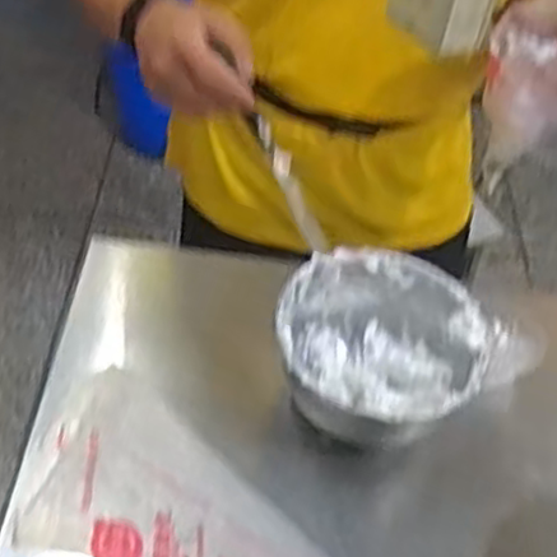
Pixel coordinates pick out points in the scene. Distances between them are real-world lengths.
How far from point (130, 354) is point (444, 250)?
490mm

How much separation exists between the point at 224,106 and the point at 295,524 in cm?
41.3

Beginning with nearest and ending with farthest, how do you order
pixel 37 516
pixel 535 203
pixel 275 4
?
1. pixel 37 516
2. pixel 275 4
3. pixel 535 203

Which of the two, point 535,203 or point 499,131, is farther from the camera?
point 535,203

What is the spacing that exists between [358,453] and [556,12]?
0.48m

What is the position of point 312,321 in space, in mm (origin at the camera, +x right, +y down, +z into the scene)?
(37, 48, 986)

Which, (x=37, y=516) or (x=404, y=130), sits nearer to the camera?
(x=37, y=516)

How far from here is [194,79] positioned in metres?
0.71

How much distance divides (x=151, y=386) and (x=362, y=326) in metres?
0.25

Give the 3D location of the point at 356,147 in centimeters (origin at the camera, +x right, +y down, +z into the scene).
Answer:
(9.1, -15.7, 103.3)

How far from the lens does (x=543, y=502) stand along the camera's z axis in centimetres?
92.4

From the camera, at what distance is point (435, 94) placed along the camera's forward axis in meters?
1.04

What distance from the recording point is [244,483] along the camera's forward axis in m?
0.89

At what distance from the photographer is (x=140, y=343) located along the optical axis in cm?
100.3

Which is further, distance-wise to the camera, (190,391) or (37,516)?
(190,391)

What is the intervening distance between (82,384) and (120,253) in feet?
0.76

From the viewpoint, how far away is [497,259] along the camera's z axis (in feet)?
6.97

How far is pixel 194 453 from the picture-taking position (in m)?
0.90

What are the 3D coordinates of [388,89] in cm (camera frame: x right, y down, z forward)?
(12.3, -21.5, 98.8)

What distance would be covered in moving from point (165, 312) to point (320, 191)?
0.24 meters

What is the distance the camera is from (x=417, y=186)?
1.11 meters

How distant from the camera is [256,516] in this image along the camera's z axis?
2.830 feet

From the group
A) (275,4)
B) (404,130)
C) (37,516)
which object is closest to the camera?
(37,516)
